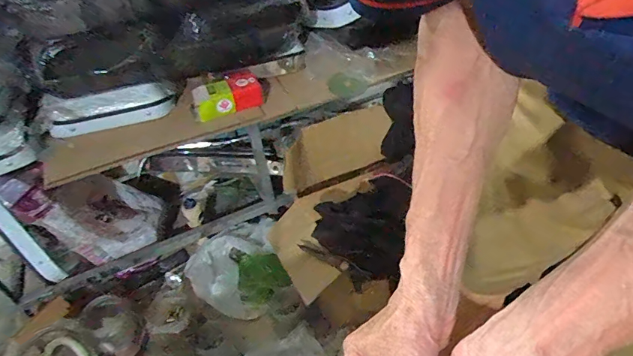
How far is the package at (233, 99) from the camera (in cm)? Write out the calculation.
Edge pixels: (191, 106), (263, 85)
True size ≈ 18.1 cm
Size in pixels = √((263 - 191)² + (106 - 85)²) = 75 px
Focal length ≈ 420 px
Depth = focal length · true size / size in pixels = 420 · 18.1 / 75 = 101.4 cm
